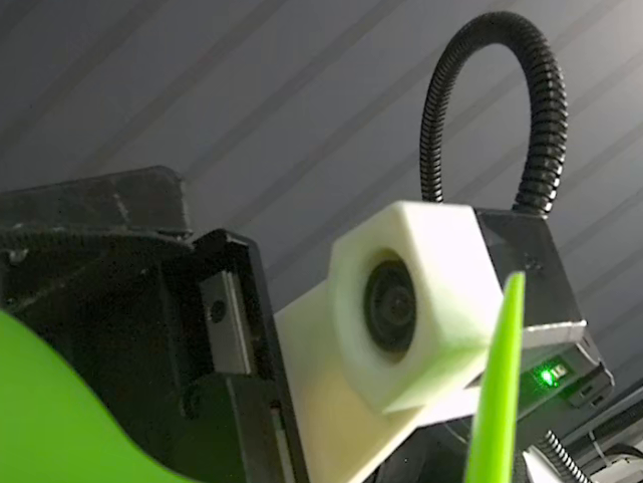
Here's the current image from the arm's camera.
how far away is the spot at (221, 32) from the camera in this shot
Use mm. Its depth is about 567 millimetres.
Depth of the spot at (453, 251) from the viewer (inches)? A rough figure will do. That's 5 inches.
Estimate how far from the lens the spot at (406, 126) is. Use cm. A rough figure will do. The spot at (406, 126) sits about 59 centimetres away.
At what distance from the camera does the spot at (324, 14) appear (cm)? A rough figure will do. Estimated at 55 centimetres.
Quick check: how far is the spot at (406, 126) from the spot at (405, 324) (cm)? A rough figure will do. Estimated: 47 centimetres.
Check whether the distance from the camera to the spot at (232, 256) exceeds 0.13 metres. Yes.
